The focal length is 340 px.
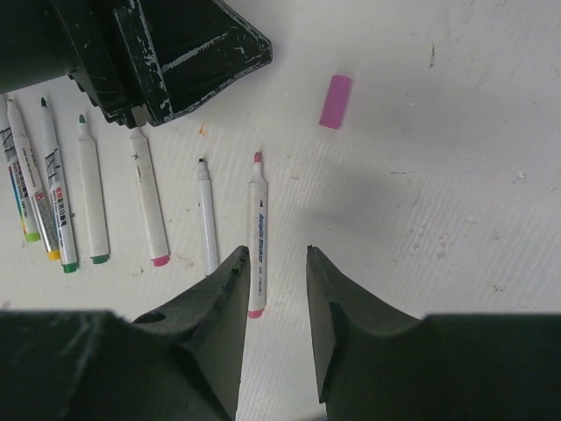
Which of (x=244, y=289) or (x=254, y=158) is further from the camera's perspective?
(x=254, y=158)

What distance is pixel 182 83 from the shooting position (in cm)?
16.5

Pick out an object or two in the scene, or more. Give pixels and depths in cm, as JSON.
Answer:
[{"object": "pink-ended pen", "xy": [256, 232], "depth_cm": 22.9}]

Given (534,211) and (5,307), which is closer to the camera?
(534,211)

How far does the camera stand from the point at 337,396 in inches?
2.80

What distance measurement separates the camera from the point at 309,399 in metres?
0.240

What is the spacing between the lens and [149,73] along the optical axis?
14.2 cm

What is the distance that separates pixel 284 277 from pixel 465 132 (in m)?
0.143

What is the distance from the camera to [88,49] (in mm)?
129

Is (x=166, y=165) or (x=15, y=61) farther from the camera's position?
(x=166, y=165)

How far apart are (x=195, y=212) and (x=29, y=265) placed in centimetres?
16.4

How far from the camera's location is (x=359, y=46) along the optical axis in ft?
0.666

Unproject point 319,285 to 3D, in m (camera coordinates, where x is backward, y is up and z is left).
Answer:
(-0.102, -0.022, -0.011)

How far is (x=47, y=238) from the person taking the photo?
0.267m

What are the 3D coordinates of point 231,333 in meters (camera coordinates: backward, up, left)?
(-0.093, -0.033, 0.014)

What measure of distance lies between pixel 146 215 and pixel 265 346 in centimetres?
12.5

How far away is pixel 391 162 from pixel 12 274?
12.62 inches

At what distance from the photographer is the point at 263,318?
0.241 metres
